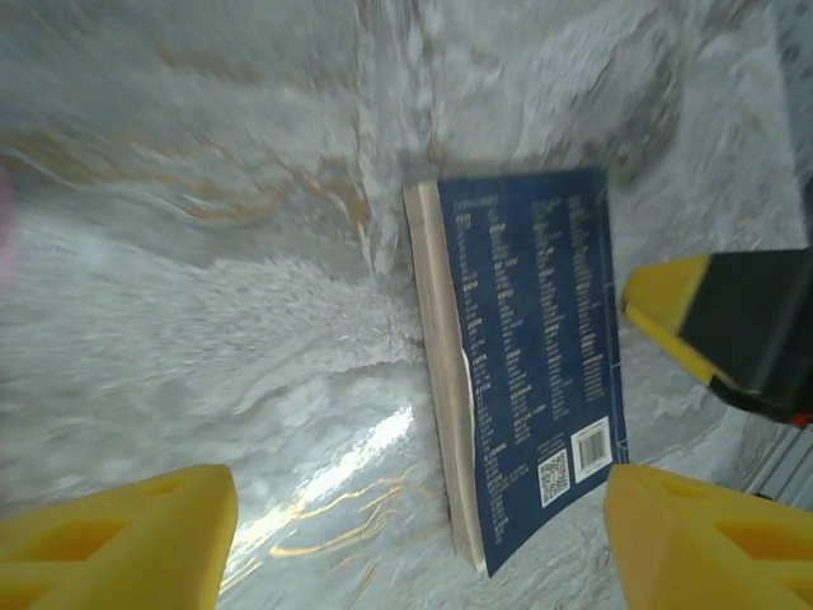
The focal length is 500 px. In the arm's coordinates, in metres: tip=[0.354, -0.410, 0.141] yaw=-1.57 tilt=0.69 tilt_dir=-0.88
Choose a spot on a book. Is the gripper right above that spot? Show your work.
Book: at (512, 253)
Where the gripper would land: (257, 389)
Offset right in the image ≈ 0.117 m
Offset up in the image ≈ 0.056 m
Image right, in the arm's axes = (cos(yaw), sin(yaw)) = (cos(-1.57), sin(-1.57)) = (0.001, -1.000)
Image up, in the arm's axes = (-sin(yaw), cos(yaw)) = (1.000, 0.001)
Move = offset right · image right + offset up · image up = 0.117 · (0.001, -1.000) + 0.056 · (1.000, 0.001) = (0.056, -0.117) m
Goal = tip + move = (0.354, -0.410) + (0.056, -0.117) = (0.410, -0.527) m
Length of the move = √(0.056² + (-0.117)²) = 0.130 m
Lined up (within 0.02 m)? 0.130 ≥ 0.02, so no
